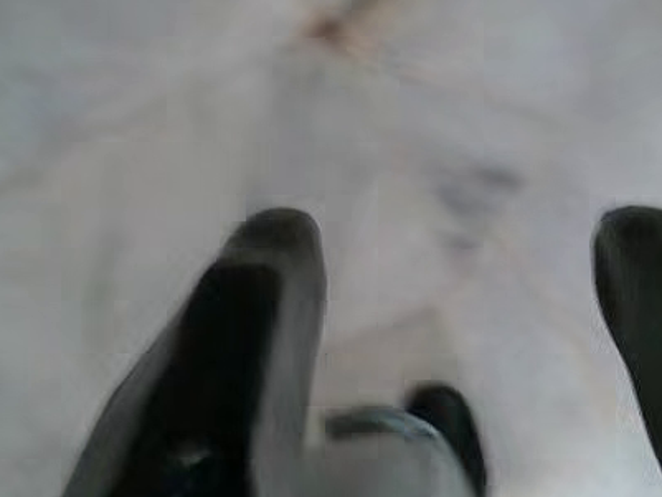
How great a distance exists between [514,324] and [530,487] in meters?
0.140

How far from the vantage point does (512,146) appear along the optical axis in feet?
2.094

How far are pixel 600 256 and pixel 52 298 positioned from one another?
77.8 centimetres

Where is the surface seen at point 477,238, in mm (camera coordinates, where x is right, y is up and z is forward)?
(140, 9, 627)

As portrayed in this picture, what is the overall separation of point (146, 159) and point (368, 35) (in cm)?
28.9

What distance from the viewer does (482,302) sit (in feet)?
2.021

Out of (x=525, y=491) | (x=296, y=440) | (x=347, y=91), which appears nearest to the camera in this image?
(x=296, y=440)

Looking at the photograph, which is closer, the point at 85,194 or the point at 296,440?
the point at 296,440

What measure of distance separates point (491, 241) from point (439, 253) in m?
0.049

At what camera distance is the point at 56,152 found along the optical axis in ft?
2.638

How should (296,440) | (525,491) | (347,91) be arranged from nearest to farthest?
1. (296,440)
2. (525,491)
3. (347,91)

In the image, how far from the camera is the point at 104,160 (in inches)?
31.11

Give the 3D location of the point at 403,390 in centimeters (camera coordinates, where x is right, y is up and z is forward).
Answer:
(6.8, -13.1, 62.2)

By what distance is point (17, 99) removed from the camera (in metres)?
0.821

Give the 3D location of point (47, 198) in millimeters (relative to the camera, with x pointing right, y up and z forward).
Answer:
(-329, 58, 801)

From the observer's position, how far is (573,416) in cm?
57.7

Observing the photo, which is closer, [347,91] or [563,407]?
[563,407]

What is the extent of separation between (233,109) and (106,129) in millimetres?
157

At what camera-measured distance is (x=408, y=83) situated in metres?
0.690

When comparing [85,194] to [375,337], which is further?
[85,194]

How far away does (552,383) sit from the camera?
587 millimetres

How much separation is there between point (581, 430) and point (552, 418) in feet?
0.086

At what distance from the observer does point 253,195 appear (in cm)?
72.3
